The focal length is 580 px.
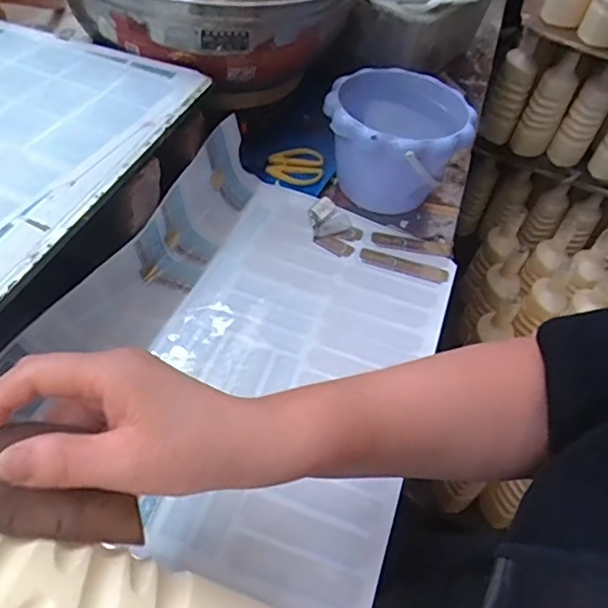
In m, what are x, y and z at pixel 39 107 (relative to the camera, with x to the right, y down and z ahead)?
(-0.225, -0.168, 0.499)

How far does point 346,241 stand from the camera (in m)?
0.620

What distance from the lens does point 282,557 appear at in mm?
406

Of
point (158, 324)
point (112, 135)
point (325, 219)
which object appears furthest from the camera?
point (325, 219)

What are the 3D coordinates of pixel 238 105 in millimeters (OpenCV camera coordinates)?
(-72, -219, 644)

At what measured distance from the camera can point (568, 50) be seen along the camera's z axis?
1.097 metres

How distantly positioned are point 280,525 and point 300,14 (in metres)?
0.458

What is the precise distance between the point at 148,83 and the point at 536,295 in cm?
84.5

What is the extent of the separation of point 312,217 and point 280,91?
0.496ft

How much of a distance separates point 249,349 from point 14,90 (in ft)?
1.006

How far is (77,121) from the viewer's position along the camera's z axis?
0.485 meters

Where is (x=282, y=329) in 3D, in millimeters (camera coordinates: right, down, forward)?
(-19, 23, 534)

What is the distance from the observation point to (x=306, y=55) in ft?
2.047

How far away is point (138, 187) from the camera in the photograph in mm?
483

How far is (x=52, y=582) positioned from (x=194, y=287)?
325 millimetres

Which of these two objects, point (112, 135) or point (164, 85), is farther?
point (164, 85)

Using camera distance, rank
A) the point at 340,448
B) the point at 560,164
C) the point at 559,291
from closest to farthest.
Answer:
the point at 340,448
the point at 559,291
the point at 560,164

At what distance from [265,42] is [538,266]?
0.877 m

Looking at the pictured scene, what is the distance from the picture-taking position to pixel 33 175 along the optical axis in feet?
1.442

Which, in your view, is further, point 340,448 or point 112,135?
point 112,135

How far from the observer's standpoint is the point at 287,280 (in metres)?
0.572

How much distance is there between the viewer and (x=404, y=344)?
536 millimetres

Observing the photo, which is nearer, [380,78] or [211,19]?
[211,19]
